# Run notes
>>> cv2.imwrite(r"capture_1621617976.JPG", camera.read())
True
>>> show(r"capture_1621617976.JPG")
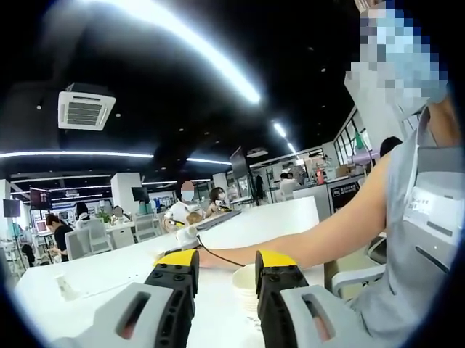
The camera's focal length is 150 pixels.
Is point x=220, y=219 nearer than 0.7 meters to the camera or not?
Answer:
no
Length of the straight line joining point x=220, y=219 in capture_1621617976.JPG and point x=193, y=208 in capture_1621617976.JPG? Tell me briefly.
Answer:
Looks like 0.43 meters.
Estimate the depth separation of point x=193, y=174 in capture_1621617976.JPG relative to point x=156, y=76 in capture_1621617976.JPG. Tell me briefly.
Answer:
4.21 meters farther.
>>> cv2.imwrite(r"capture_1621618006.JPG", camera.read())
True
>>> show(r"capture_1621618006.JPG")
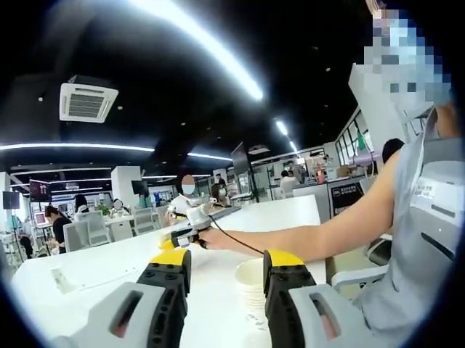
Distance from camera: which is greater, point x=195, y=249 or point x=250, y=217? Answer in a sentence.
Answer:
That's point x=250, y=217.
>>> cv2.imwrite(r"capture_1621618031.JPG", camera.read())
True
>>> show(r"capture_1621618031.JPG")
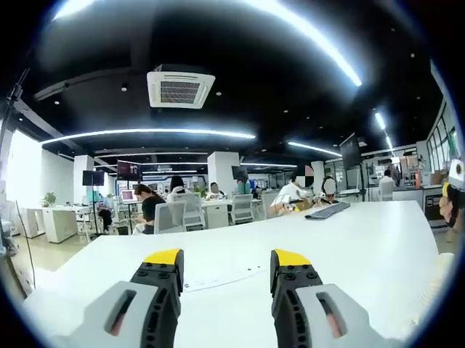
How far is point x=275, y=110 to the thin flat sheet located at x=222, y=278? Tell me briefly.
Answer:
roughly 3.57 meters
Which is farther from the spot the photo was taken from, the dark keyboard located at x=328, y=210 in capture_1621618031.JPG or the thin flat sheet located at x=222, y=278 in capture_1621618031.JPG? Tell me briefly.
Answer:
Probably the dark keyboard.
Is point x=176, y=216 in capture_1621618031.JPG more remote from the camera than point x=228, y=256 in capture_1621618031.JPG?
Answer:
yes
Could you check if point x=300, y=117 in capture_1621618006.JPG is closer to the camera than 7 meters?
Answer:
yes
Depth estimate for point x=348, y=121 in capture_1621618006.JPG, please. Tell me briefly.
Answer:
Estimated at 4.21 meters.
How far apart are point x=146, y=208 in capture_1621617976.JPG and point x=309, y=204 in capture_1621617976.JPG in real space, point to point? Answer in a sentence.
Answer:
I'd say 3.72 meters.
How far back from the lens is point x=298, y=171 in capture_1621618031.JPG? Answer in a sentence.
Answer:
I'd estimate 1.52 meters.
